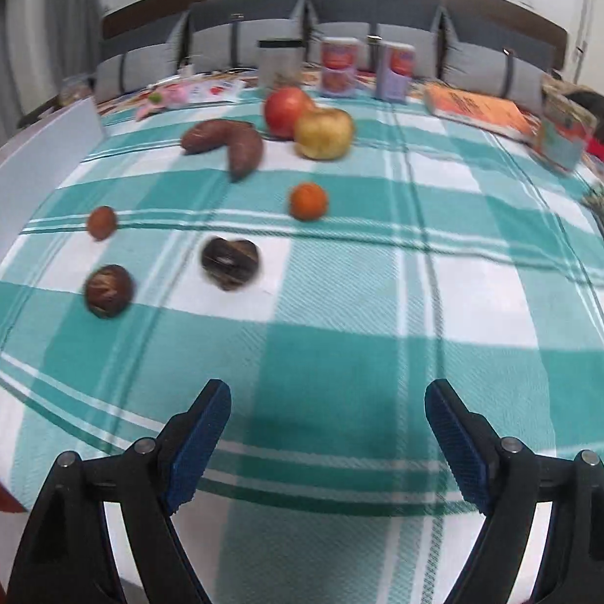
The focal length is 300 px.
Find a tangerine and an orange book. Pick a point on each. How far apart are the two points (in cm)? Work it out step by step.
Tangerine: pixel (308, 201), depth ≈ 22.1 cm
Orange book: pixel (479, 108), depth ≈ 42.7 cm
Gap in the image plane ≈ 41.8 cm
Depth gap = 42.7 - 22.1 = 20.6 cm
Straight-line distance = √(gap in the image plane² + depth gap²) = √(41.8² + 20.6²) = 46.6 cm
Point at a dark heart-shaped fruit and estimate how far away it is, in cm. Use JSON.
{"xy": [229, 263], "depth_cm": 17.3}
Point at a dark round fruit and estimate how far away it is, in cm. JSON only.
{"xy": [108, 290], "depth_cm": 16.2}
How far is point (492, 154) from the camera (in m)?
0.351
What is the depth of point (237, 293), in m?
0.189
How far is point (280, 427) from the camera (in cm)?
14.0
